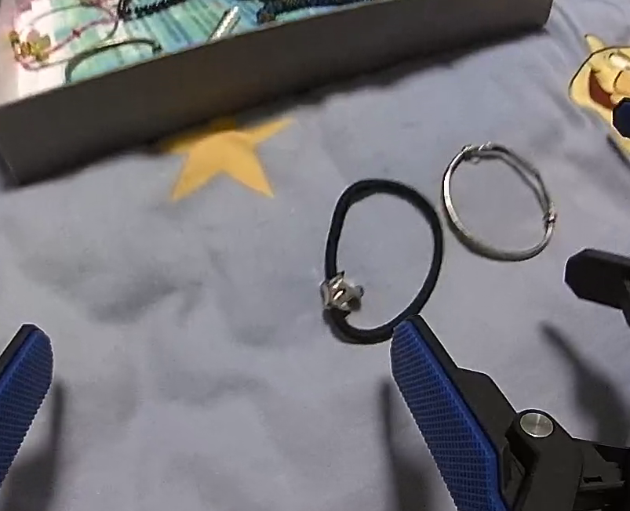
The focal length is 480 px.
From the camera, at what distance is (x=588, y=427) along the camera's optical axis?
5.31 inches

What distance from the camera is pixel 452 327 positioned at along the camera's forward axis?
0.506 ft

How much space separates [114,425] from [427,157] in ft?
0.474

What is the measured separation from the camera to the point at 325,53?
0.587 feet

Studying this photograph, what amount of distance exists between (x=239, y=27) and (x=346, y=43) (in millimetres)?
72

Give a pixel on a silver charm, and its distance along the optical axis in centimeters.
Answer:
(340, 293), 15.1 centimeters

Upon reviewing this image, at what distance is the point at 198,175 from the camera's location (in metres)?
0.163

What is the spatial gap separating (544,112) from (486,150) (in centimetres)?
4.8

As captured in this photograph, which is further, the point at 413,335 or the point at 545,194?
the point at 545,194

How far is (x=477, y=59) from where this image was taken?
21.3 centimetres

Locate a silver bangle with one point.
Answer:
[497, 201]

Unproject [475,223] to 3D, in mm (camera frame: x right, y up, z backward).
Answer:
(61, 11, -176)

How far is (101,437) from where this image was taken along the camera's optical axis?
118mm

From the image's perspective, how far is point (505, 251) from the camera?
17.1 cm

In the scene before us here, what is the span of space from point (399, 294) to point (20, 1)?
0.952 ft

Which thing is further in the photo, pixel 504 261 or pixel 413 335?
pixel 504 261

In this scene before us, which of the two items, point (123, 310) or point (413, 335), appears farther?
point (123, 310)

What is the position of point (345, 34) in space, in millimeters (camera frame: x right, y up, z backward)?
(14, 85, -176)

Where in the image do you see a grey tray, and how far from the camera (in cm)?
(270, 74), 17.4 cm

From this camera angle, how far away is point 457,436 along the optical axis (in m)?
0.086
